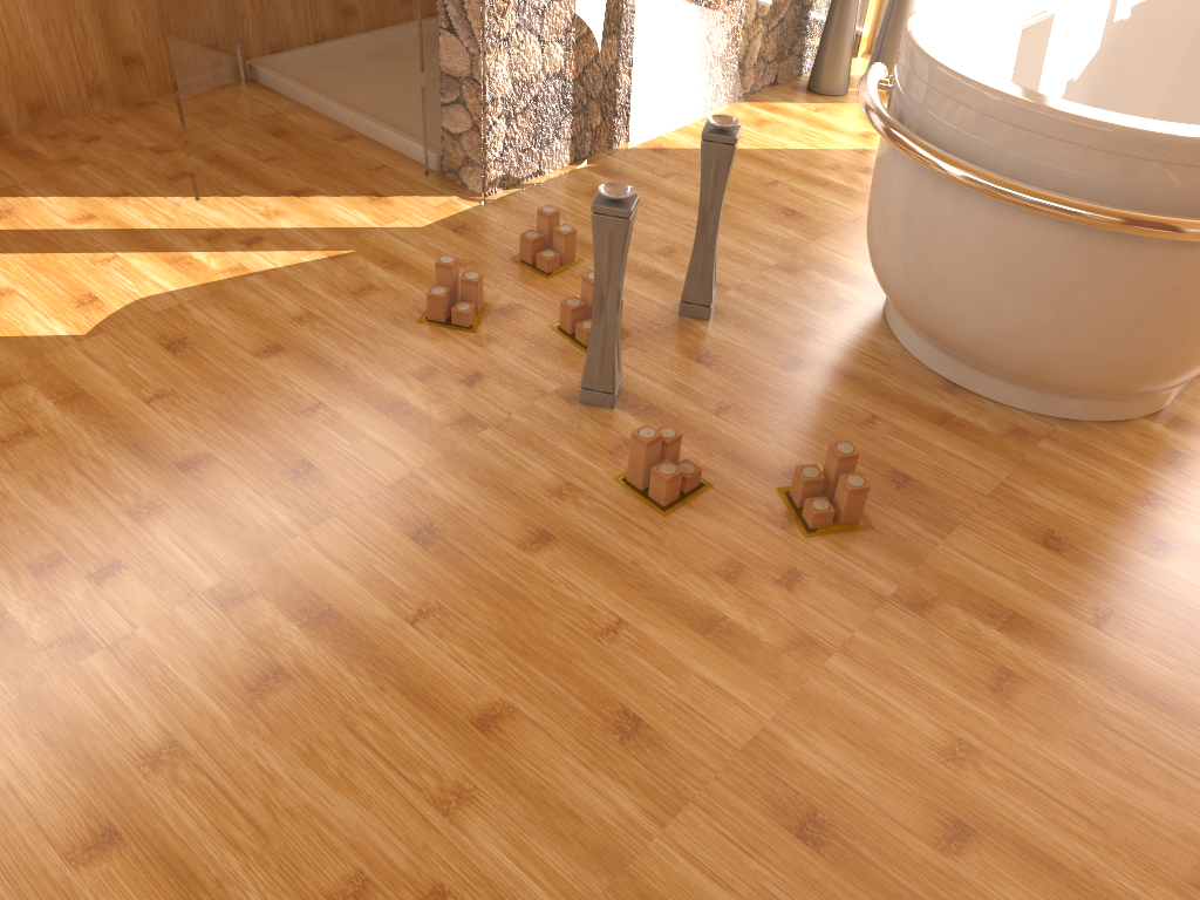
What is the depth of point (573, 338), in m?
2.33
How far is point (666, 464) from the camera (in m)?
1.93
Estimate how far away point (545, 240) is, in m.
2.58
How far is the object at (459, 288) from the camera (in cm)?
242.4
